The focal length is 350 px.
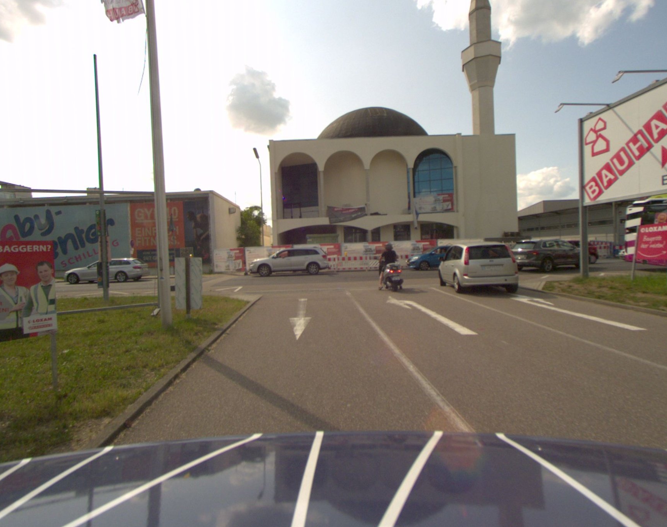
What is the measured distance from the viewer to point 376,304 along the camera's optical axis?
33.3ft

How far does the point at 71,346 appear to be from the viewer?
19.2ft

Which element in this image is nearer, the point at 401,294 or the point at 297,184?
the point at 401,294

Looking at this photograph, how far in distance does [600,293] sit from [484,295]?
3.01 m

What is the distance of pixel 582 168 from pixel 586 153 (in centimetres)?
48

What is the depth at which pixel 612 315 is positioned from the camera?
8068mm

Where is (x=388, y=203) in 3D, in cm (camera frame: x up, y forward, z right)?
(588, 3453, 532)

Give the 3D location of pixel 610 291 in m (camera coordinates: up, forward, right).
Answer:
(-0.79, 10.36, 7.88)

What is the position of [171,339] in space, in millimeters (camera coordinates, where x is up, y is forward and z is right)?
(-1330, 6133, -2885)

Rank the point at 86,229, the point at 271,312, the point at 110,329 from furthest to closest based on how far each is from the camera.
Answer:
the point at 86,229
the point at 271,312
the point at 110,329

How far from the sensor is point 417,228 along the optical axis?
33.1m

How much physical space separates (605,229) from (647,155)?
103 ft

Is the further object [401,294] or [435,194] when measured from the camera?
[435,194]

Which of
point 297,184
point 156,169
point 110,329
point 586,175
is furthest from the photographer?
point 297,184

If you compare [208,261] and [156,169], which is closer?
[156,169]

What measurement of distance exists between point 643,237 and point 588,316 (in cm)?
458

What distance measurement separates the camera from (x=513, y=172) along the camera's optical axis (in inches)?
1330

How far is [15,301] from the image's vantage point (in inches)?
135

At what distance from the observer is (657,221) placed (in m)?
16.0

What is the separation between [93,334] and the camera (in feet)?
22.4

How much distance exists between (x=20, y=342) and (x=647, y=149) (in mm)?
13835

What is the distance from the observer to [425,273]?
20.4 metres

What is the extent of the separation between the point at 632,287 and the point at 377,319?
782 centimetres
